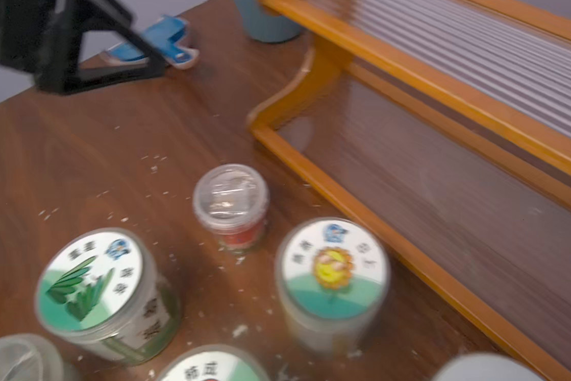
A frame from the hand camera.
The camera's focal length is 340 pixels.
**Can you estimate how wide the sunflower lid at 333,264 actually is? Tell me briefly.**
The real-world width of the sunflower lid at 333,264 is close to 0.081 metres.

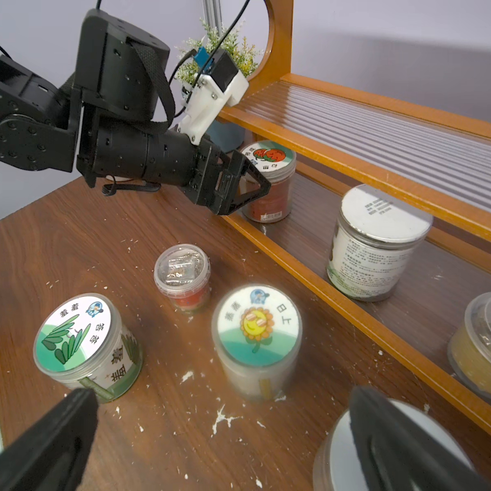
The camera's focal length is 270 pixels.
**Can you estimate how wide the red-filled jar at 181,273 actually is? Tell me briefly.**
The real-world width of the red-filled jar at 181,273 is close to 0.069 metres.

